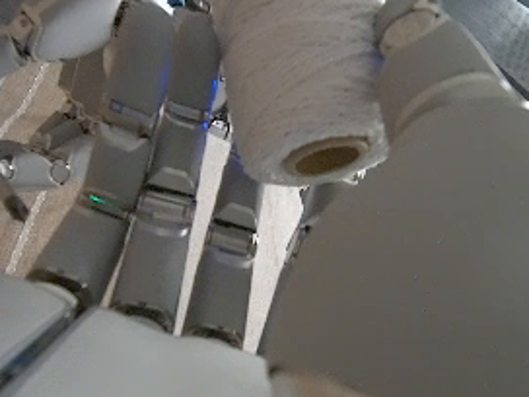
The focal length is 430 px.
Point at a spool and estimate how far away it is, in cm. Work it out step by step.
Position in the image: (298, 4)
Edges: (217, 32), (378, 10)
Apparent size = √((378 - 217)² + (32 - 10)²) = 162 px
Actual size ≈ 4.4 cm
Depth = focal length · actual size / apparent size = 430 · 4.4 / 162 = 11.7 cm
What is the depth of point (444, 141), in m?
0.072
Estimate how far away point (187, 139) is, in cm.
11.7
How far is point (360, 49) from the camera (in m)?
0.107
